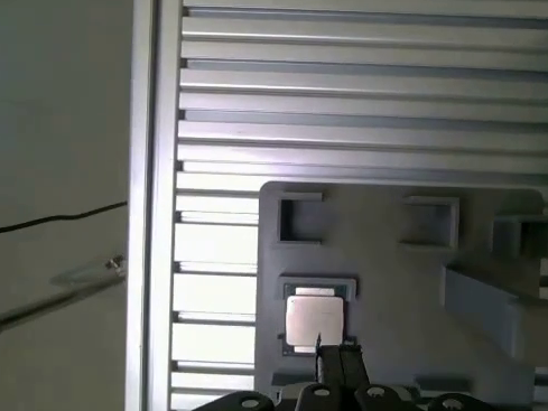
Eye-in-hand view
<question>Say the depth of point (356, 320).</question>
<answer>Around 333 millimeters.</answer>
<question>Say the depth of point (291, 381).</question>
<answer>Around 330 millimeters.</answer>
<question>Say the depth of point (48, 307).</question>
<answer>Around 597 millimeters.</answer>
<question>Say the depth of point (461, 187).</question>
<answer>Around 330 millimeters.</answer>
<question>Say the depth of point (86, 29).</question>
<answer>Around 1245 millimeters.</answer>
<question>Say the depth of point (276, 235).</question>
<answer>Around 302 millimeters.</answer>
